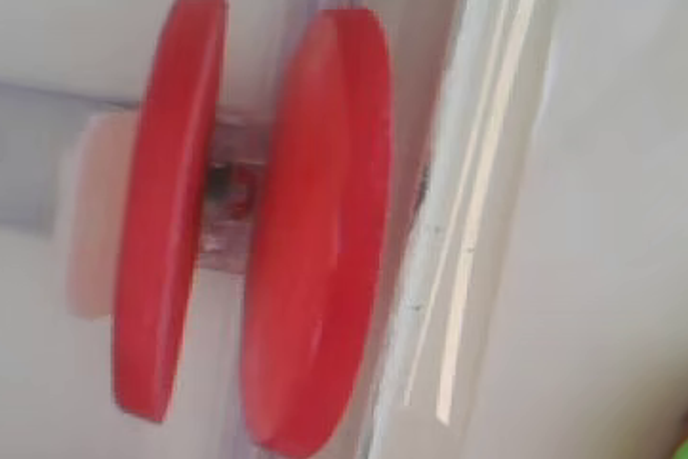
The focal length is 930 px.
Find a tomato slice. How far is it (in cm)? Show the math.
Location: (321, 219)
Edges: (282, 454), (356, 11)
Apparent span = sqrt((356 - 282)^2 + (454 - 11)^2) = 449 px
Real span ≈ 7.8 cm
Depth = focal length * real span / apparent span = 930 * 7.8 / 449 = 16.2 cm
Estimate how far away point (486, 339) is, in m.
0.235
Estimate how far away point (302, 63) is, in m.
0.180
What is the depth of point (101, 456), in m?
0.246
